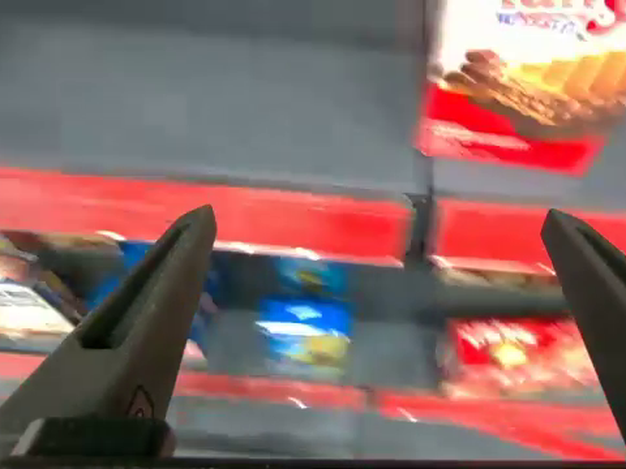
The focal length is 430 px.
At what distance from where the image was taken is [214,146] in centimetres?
27.4

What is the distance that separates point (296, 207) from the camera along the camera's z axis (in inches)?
10.00

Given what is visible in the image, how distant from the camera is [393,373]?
0.62 metres

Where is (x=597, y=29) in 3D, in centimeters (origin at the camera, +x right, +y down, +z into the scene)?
(12.6, -9.1, 17.6)

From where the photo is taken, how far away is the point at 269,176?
25.9cm

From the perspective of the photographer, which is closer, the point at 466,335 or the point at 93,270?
the point at 466,335

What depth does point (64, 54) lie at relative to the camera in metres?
0.33

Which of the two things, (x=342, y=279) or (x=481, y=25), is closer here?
(x=481, y=25)

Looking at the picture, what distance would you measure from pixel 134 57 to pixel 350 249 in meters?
0.22

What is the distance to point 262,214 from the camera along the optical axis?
0.26 meters

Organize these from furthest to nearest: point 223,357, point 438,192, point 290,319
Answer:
1. point 223,357
2. point 290,319
3. point 438,192

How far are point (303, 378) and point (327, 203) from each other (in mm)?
439

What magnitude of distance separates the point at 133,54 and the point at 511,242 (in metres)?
0.30

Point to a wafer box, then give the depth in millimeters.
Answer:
(549, 65), 194 millimeters

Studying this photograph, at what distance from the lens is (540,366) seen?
507mm

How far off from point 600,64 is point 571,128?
0.04 meters

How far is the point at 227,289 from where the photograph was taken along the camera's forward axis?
0.69 metres

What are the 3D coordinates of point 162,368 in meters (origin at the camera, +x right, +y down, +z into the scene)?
(-0.031, 0.028, 0.091)
